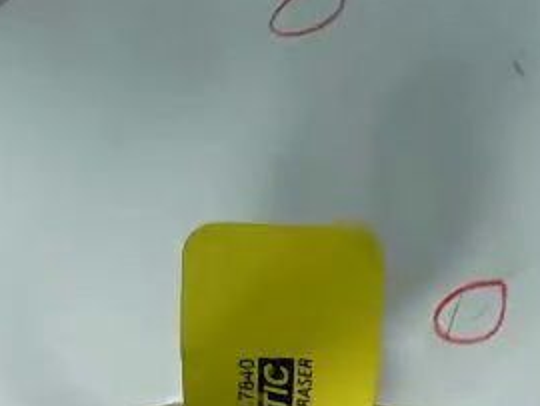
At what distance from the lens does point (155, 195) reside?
0.618 ft

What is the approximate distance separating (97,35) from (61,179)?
3.20 inches

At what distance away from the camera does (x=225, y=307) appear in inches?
3.59

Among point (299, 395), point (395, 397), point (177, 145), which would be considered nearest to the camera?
point (299, 395)

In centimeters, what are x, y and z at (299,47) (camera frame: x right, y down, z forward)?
(1.4, -7.5, 19.3)

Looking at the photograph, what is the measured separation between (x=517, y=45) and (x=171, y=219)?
7.78 inches

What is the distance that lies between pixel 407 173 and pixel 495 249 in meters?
0.054

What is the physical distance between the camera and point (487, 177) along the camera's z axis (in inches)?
6.98

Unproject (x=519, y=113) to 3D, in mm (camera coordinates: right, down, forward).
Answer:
(123, -46, 180)

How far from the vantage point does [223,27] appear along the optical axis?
0.651ft

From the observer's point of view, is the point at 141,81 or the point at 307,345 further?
the point at 141,81

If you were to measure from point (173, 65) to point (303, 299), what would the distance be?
15.0cm

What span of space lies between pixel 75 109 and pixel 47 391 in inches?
5.76

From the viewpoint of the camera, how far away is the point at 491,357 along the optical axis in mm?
165

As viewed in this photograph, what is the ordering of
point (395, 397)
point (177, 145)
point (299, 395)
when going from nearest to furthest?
point (299, 395), point (395, 397), point (177, 145)

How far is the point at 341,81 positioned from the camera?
7.44 inches

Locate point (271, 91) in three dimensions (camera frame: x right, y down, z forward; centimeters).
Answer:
(0.0, -5.2, 19.1)

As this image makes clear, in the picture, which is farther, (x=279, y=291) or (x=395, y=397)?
(x=395, y=397)

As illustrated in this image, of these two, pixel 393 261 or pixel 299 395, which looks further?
pixel 393 261

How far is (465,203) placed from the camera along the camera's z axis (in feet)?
0.579

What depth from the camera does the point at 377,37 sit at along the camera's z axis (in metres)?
0.191

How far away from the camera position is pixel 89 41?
205 millimetres

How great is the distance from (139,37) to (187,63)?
0.034 meters
